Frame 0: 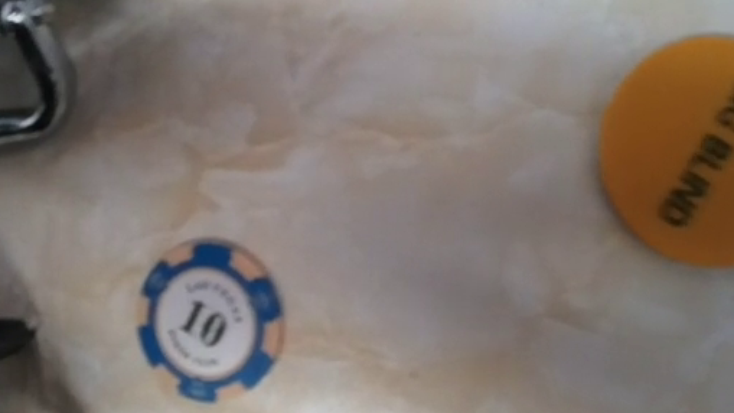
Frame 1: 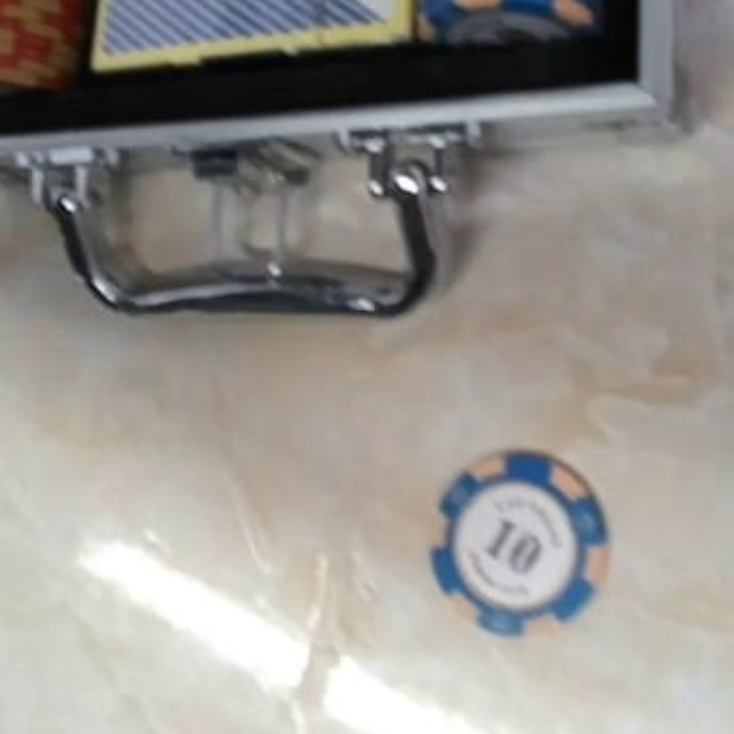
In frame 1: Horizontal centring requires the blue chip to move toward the left.
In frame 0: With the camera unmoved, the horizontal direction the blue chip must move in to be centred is right.
